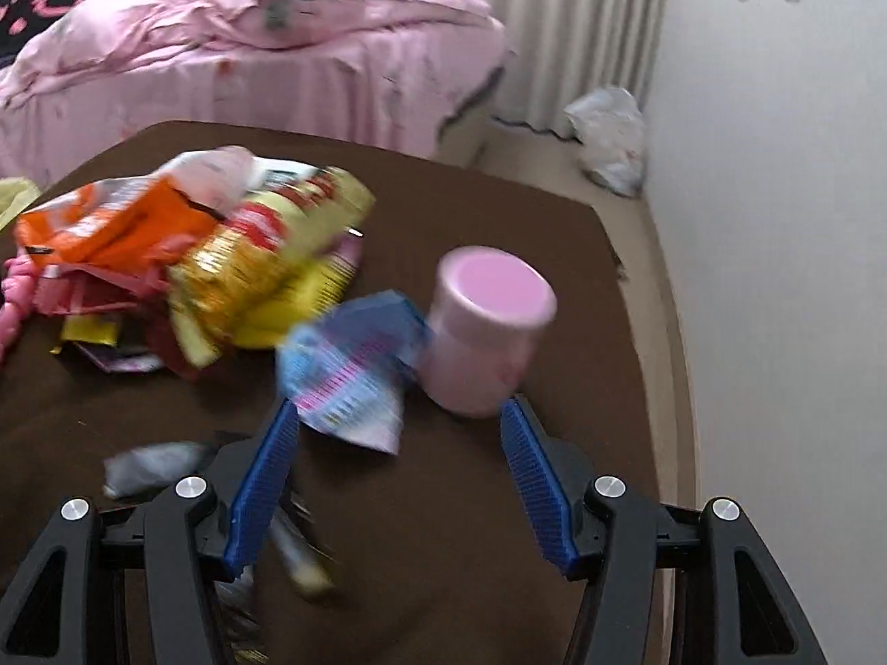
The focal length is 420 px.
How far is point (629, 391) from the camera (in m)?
0.223
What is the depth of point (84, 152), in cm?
71.1
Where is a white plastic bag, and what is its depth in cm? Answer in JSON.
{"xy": [608, 120], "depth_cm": 144.7}
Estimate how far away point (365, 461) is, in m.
0.177
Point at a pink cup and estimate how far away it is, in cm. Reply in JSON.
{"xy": [491, 310], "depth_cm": 16.4}
